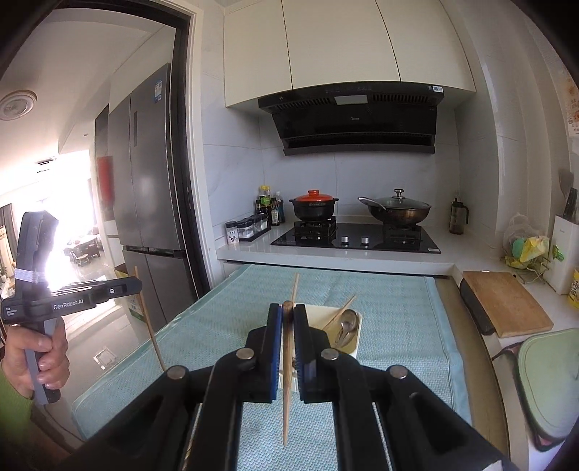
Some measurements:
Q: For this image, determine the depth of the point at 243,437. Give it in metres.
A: Roughly 0.264 m.
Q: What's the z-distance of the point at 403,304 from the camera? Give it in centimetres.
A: Roughly 57.9 cm.
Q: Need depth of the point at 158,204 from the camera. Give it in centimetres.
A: Roughly 103.2 cm.
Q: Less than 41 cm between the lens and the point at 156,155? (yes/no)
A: No.
